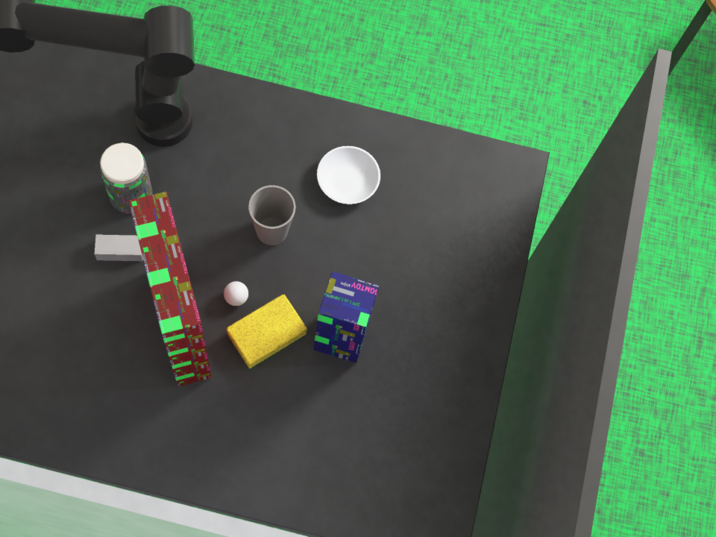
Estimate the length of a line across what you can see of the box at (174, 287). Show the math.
Real span: about 5.2 cm
Edges: (152, 293), (190, 284)
Span in the image = sqrt((190 - 152)^2 + (293 - 284)^2) = 39 px
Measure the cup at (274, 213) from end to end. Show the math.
Real span: about 9.6 cm
Edges: (265, 187), (283, 240)
Span in the image = sqrt((283 - 265)^2 + (240 - 187)^2) = 56 px
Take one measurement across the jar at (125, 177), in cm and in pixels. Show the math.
Real span: about 6.9 cm
Edges: (105, 184), (147, 171)
Span in the image = sqrt((147 - 105)^2 + (184 - 171)^2) = 44 px
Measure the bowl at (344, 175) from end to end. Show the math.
Real span: about 10.7 cm
Edges: (317, 175), (380, 175)
Span in the image = 380 - 317 = 63 px
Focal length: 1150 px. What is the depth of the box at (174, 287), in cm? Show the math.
Depth = focal length * real span / span in the image = 1150 * 5.2 / 39 = 153.3 cm
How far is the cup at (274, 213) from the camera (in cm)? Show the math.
Depth = focal length * real span / span in the image = 1150 * 9.6 / 56 = 197.1 cm
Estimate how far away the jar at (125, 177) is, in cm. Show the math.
Depth = focal length * real span / span in the image = 1150 * 6.9 / 44 = 180.3 cm
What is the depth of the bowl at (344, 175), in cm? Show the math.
Depth = focal length * real span / span in the image = 1150 * 10.7 / 63 = 195.3 cm
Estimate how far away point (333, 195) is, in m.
1.943
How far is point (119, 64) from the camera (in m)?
2.013
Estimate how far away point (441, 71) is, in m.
3.138
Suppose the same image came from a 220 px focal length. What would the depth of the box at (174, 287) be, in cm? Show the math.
Depth = focal length * real span / span in the image = 220 * 5.2 / 39 = 29.3 cm
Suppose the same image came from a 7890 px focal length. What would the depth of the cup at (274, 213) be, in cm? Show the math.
Depth = focal length * real span / span in the image = 7890 * 9.6 / 56 = 1352.6 cm
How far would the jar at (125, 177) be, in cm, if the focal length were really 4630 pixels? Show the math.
Depth = focal length * real span / span in the image = 4630 * 6.9 / 44 = 726.1 cm
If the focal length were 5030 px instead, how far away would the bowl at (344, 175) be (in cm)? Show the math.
Depth = focal length * real span / span in the image = 5030 * 10.7 / 63 = 854.3 cm
